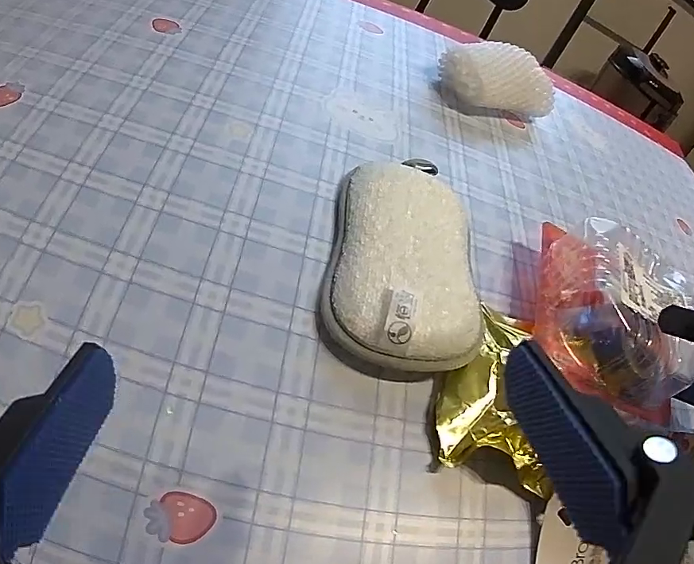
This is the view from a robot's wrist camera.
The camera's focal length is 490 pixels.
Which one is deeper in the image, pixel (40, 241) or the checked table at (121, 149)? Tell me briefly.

The checked table at (121, 149) is farther.

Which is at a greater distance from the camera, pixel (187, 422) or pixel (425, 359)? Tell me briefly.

My answer is pixel (425, 359).

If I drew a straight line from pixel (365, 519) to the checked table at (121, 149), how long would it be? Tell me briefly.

Best guess: 25.4 centimeters.

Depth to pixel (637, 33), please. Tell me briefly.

Maybe 132.0 centimeters.

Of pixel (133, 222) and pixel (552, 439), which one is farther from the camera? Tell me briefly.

Pixel (133, 222) sits farther back.

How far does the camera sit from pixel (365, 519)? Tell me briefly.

Looks like 21.3 centimeters.

